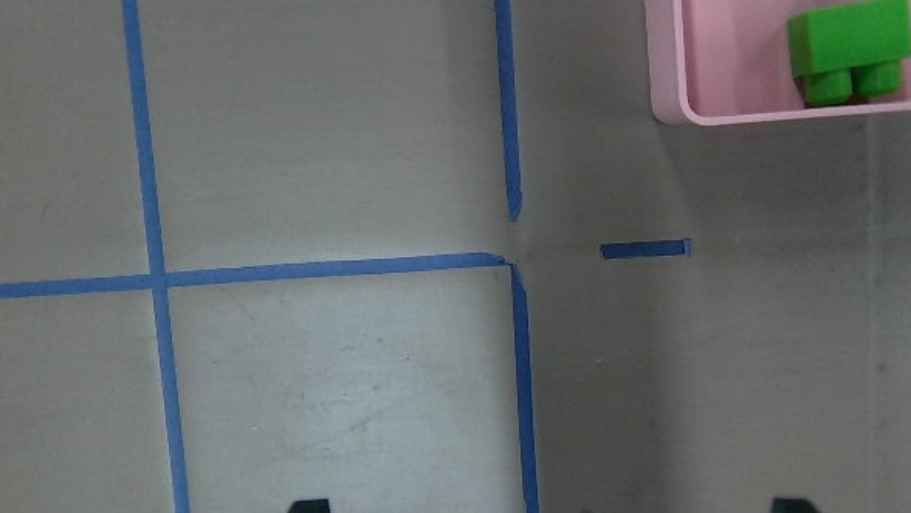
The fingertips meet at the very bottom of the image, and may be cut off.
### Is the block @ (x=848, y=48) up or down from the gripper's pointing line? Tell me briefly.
Move the gripper up.

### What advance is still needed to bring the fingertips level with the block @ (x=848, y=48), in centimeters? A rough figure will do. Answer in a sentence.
The remaining forward travel before the fingers are even with the block @ (x=848, y=48) is 30 centimeters.

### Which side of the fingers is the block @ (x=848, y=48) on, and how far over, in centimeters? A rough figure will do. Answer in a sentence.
In the left-right direction, the block @ (x=848, y=48) is displaced from the claw by 20 centimeters right.

